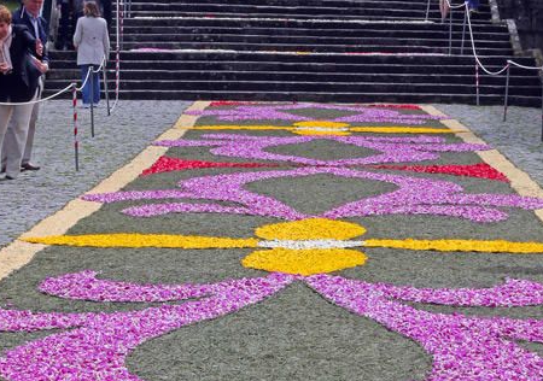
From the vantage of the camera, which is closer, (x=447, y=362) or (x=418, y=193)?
(x=447, y=362)

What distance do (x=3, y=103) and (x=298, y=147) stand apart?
161 inches

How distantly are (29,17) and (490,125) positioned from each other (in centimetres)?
751

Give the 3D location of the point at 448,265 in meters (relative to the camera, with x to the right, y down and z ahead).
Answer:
(1.11, 0.47, 9.03)

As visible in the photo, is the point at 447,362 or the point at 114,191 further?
the point at 114,191

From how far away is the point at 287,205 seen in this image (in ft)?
38.0

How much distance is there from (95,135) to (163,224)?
6.94 meters

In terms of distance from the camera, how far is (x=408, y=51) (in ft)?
86.2

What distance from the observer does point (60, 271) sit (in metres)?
8.75

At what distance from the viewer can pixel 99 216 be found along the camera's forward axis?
36.3ft

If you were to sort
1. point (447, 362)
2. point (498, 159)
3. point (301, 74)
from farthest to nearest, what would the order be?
1. point (301, 74)
2. point (498, 159)
3. point (447, 362)

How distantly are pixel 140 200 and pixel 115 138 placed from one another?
538 cm

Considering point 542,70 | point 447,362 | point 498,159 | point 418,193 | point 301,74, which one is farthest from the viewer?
point 301,74

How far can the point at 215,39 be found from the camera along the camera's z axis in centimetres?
2638

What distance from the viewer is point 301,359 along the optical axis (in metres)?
6.65

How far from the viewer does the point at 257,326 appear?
732 centimetres

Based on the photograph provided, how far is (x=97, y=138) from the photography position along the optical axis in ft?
56.2

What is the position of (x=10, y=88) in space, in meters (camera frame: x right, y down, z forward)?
(-2.51, -0.98, 13.75)

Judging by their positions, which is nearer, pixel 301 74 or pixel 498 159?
pixel 498 159

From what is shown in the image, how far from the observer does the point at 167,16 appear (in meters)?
28.0

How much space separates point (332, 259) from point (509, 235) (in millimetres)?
1706

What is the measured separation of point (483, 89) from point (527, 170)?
9377 mm

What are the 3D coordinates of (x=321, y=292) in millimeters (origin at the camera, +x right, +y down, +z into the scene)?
(284, 578, 8148)
